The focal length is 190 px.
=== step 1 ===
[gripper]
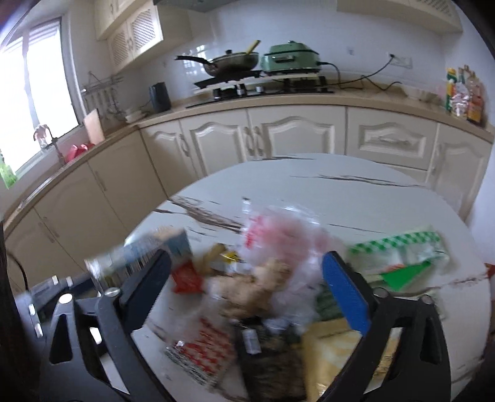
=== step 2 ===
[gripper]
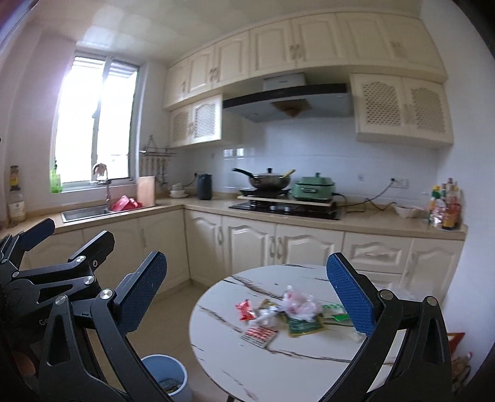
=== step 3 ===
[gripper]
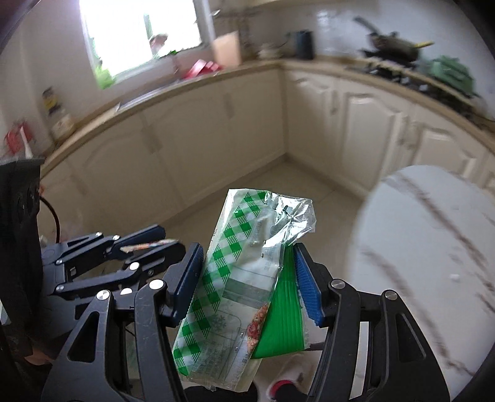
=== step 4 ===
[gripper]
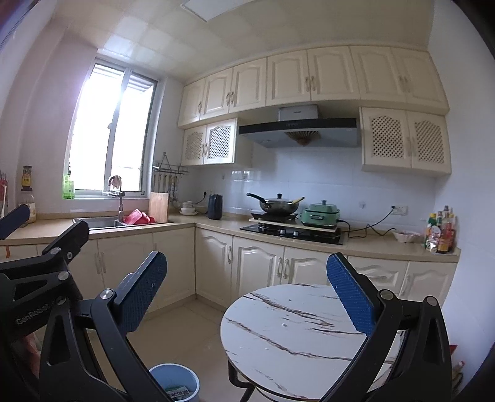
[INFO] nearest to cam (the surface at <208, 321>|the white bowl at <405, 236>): The white bowl at <405, 236>.
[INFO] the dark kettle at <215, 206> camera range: 71.9 inches.
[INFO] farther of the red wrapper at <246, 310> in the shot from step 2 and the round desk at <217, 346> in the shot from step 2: The red wrapper.
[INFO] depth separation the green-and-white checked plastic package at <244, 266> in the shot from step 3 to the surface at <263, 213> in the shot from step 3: 0.9 inches.
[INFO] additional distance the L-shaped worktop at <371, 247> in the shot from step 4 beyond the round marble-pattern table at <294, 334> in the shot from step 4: 22.5 inches.
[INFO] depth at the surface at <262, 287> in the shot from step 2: 21.7 inches.
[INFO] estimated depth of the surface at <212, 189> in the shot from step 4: 90.0 inches.
